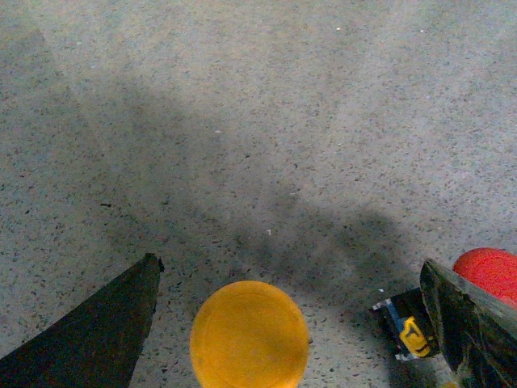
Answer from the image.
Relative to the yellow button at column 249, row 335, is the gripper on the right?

Yes.

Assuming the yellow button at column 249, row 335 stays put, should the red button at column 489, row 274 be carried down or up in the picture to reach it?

Down.

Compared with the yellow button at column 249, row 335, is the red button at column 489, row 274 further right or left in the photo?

Right.

